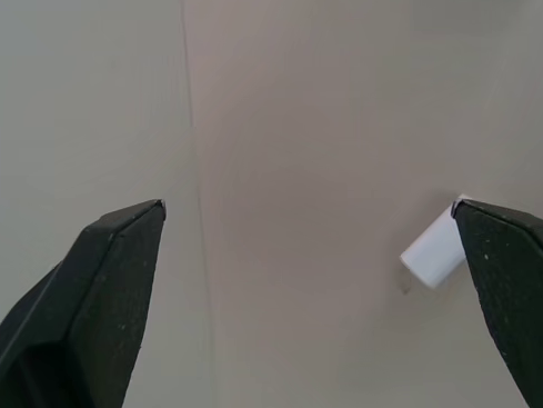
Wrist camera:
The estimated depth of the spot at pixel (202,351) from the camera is 30 cm.
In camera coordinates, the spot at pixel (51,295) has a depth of 6 cm.
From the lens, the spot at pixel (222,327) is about 29 cm away.
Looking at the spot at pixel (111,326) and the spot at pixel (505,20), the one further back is the spot at pixel (505,20).
